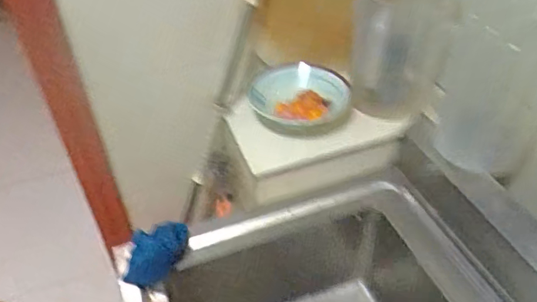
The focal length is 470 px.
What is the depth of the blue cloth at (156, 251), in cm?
80.5
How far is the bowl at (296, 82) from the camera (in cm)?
94.0
